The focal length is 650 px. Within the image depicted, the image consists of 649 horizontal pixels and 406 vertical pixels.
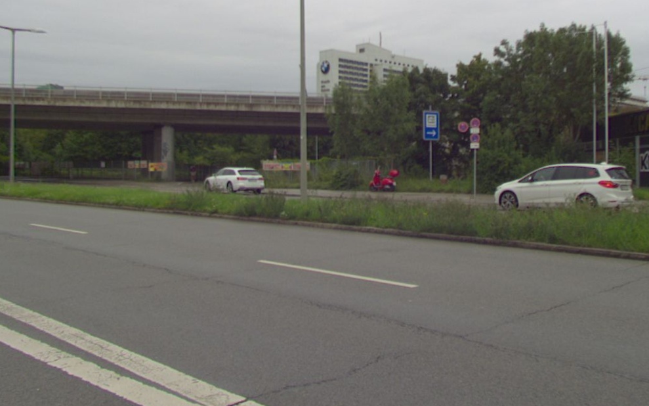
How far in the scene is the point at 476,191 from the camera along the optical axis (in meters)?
32.1

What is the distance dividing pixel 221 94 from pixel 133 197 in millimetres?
40471

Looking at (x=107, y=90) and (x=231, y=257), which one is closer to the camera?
(x=231, y=257)

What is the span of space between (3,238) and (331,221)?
6.63m

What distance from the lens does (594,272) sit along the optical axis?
880cm

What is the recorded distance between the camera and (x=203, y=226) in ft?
50.5

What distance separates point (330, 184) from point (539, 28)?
51.2ft

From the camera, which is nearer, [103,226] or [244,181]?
[103,226]

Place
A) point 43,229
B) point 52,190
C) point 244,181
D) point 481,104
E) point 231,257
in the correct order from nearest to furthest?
point 231,257 → point 43,229 → point 52,190 → point 244,181 → point 481,104

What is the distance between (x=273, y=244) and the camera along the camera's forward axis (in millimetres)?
11848

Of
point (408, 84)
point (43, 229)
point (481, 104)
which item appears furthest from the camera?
point (481, 104)

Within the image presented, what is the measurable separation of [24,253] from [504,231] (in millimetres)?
8067

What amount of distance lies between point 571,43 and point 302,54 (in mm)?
22234

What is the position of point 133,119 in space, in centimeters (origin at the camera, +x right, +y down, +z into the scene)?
(-1858, -796, 6375)

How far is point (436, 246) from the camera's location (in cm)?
1159

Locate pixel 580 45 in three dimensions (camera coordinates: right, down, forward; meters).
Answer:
(13.42, -8.02, 33.60)

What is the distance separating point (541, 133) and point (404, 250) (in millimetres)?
31983

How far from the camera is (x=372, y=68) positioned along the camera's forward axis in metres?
37.4

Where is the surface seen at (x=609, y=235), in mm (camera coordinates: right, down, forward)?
(4372, 474, 10009)

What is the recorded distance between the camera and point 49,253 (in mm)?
11112

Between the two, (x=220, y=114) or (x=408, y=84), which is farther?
(x=220, y=114)

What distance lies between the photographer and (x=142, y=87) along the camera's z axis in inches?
2368

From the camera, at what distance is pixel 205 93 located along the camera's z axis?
6167 cm
